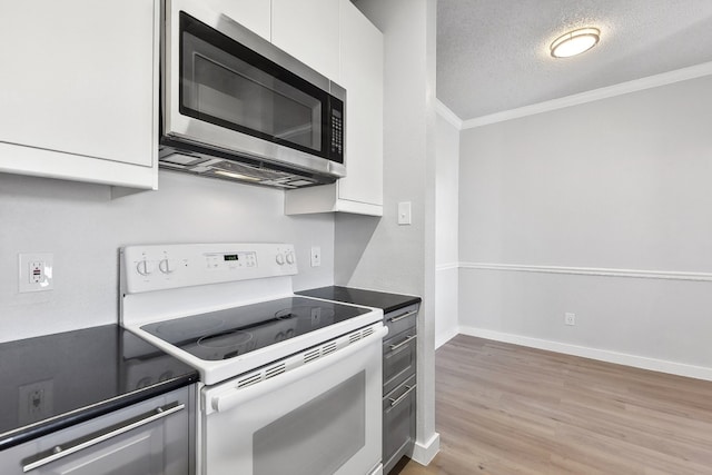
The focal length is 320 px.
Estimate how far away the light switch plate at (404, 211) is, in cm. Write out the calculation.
Endpoints: (404, 201), (404, 225)
Real size ≈ 12.7 cm
Size in pixels = 225 - 201 = 24 px
Depth = focal length × real size / size in pixels = 320 × 12.7 / 24 = 169.3 cm
